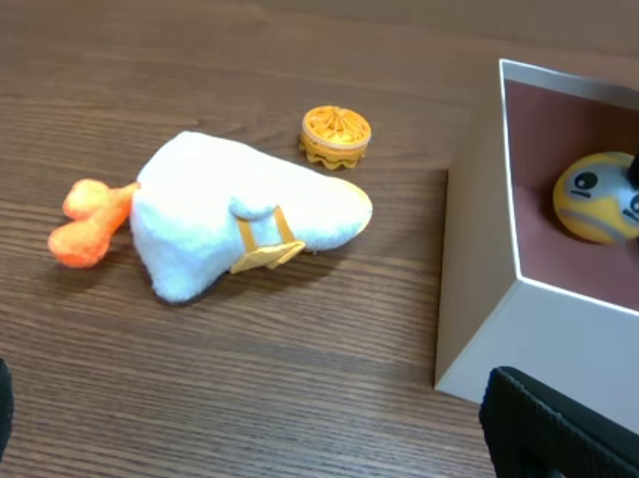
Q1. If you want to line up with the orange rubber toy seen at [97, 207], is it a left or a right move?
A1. I'd say left.

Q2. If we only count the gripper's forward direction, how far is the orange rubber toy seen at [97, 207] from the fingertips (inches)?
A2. Estimated 6.2 inches.

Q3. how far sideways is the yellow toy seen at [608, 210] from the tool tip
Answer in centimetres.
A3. It comes to 21.7 centimetres to the right.

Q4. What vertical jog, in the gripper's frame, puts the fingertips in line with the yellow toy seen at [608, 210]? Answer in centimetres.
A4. The TCP, moving up or down in the tool frame to center on the yellow toy seen at [608, 210], needs to go 5.5 centimetres down.

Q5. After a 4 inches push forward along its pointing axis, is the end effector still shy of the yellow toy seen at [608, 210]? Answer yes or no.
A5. yes

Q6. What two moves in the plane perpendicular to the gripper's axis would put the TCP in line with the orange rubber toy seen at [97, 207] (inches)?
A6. Go 3.2 inches to the left and 1.5 inches down.

